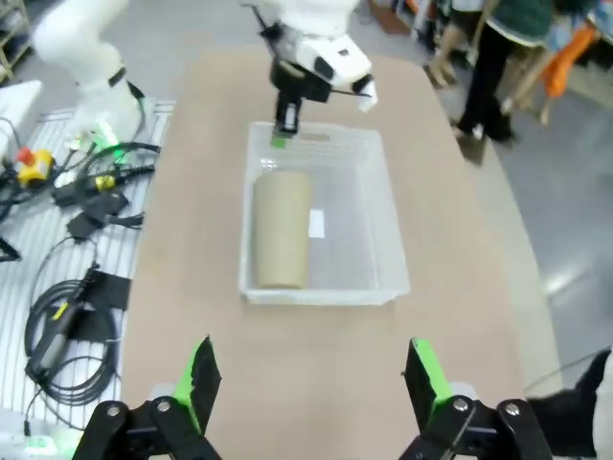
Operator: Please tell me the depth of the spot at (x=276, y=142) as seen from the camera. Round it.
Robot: About 53 centimetres.
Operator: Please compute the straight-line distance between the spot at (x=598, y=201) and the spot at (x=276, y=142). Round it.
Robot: About 263 centimetres.
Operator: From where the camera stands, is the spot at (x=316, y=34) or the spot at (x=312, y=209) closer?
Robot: The spot at (x=316, y=34).
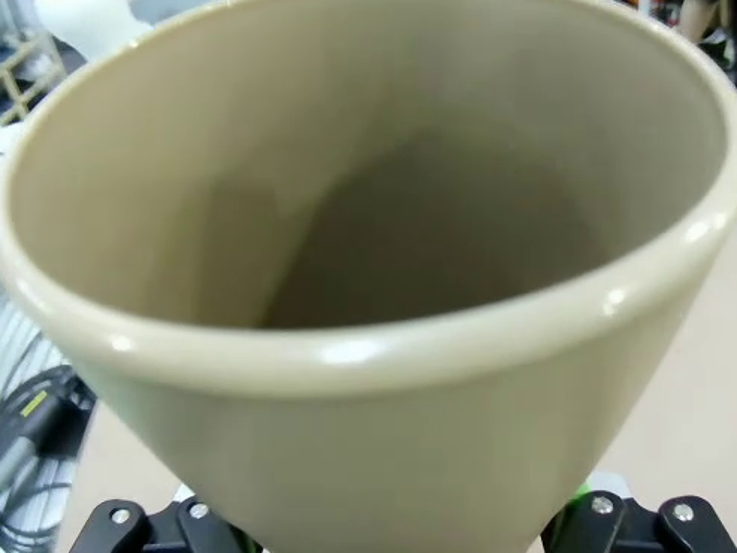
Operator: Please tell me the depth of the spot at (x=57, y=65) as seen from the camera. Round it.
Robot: About 272 centimetres.
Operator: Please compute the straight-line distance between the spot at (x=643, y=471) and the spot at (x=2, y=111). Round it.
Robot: About 302 centimetres.
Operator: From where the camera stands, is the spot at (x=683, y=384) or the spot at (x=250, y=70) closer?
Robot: The spot at (x=250, y=70).
